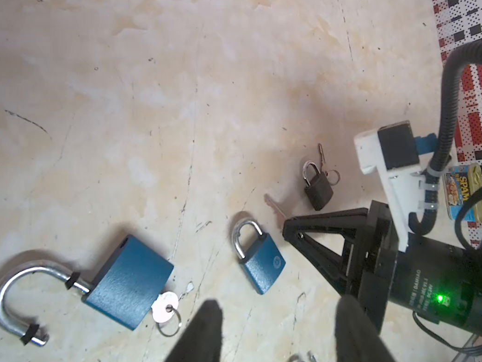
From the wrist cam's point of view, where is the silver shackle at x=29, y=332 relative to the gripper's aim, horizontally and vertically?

6 inches left and 3 inches down, roughly.

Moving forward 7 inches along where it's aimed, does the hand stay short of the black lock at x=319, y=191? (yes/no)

yes

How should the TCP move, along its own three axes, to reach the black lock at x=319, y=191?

Shift 2 inches right, 5 inches down and 9 inches forward.

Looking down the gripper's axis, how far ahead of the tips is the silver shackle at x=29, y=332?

Still 2 inches.

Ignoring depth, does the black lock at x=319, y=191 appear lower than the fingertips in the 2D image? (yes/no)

No.

